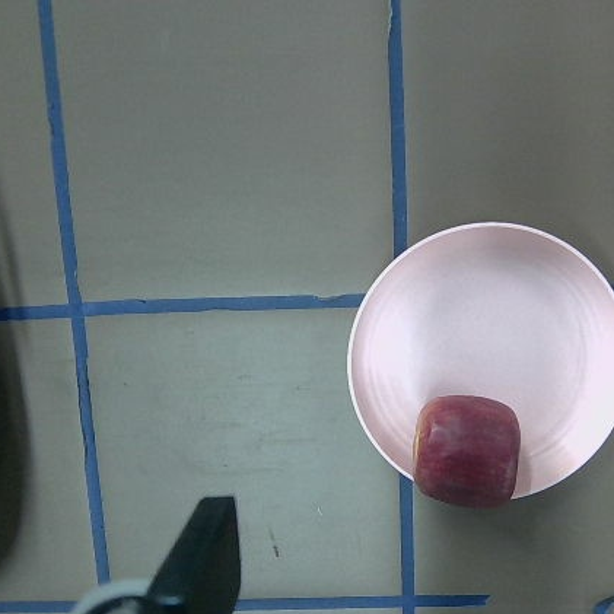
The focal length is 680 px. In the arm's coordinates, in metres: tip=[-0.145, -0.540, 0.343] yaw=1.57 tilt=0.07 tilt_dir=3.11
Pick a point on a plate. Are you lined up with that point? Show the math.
Plate: at (492, 309)
Where the gripper would land: (418, 336)
Error right in the image ≈ 0.052 m
Error up in the image ≈ 0.019 m
Image right, in the arm's axes = (cos(yaw), sin(yaw)) = (cos(1.57), sin(1.57)) = (0.001, 1.000)
Image up, in the arm's axes = (-sin(yaw), cos(yaw)) = (-1.000, 0.001)
Move = error right × image right + error up × image up = 0.052 × (0.001, 1.000) + 0.019 × (-1.000, 0.001) = (-0.019, 0.052) m
New position = tip + move = (-0.145, -0.540) + (-0.019, 0.052) = (-0.164, -0.488) m
Length of the move = √((-0.019)² + 0.052²) = 0.055 m
Lined up (within 0.02 m)? 0.055 ≥ 0.02, so no
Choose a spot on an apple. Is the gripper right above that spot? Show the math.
Apple: at (465, 444)
Where the gripper would land: (418, 336)
Error right in the image ≈ 0.028 m
Error up in the image ≈ -0.061 m
Image right, in the arm's axes = (cos(yaw), sin(yaw)) = (cos(1.57), sin(1.57)) = (0.001, 1.000)
Image up, in the arm's axes = (-sin(yaw), cos(yaw)) = (-1.000, 0.001)
Move = error right × image right + error up × image up = 0.028 × (0.001, 1.000) + (-0.061) × (-1.000, 0.001) = (0.061, 0.028) m
New position = tip + move = (-0.145, -0.540) + (0.061, 0.028) = (-0.084, -0.512) m
Length of the move = √(0.061² + 0.028²) = 0.067 m
Lined up (within 0.02 m)? 0.067 ≥ 0.02, so no
